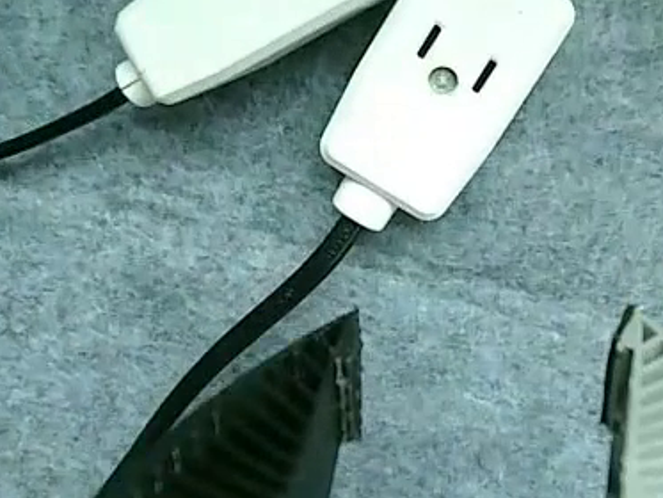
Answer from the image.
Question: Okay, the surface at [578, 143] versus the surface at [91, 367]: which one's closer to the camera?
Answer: The surface at [578, 143] is in front.

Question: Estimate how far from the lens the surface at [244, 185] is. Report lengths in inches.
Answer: It's roughly 7.3 inches from the lens.

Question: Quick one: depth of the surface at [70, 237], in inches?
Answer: I'd estimate 7.7 inches.

